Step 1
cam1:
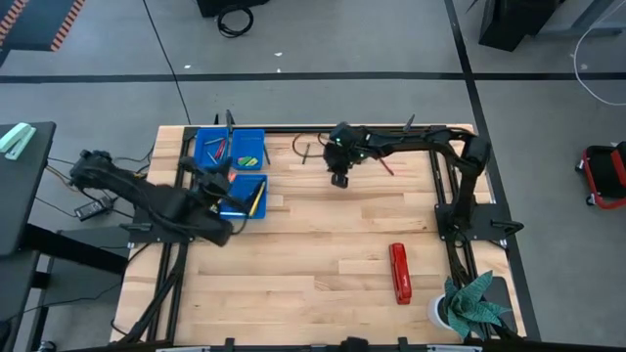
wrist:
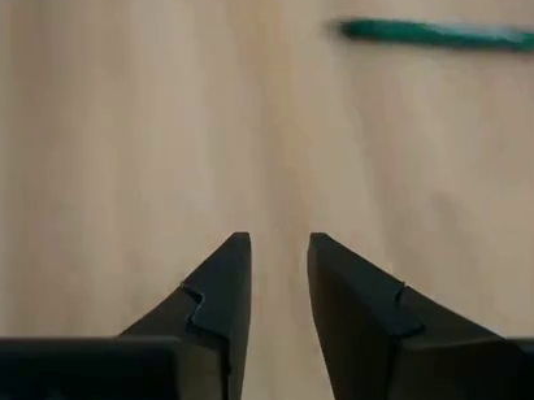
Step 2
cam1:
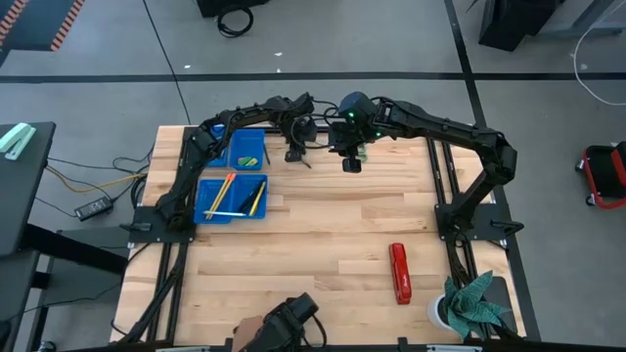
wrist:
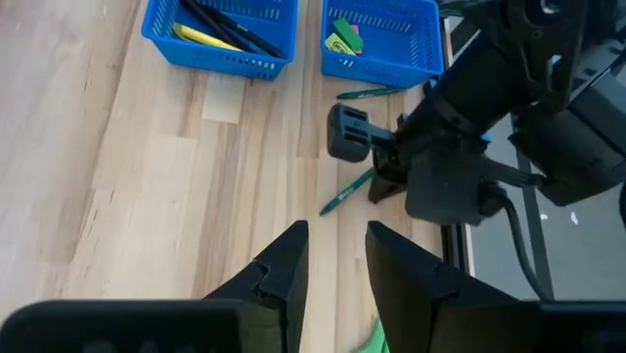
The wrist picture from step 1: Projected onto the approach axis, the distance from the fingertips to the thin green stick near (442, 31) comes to 0.082 metres.
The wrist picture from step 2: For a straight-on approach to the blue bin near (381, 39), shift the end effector 0.088 metres to the right and 0.081 metres up.
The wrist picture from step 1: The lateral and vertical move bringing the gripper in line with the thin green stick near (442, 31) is 0.069 metres to the right and 0.051 metres up.
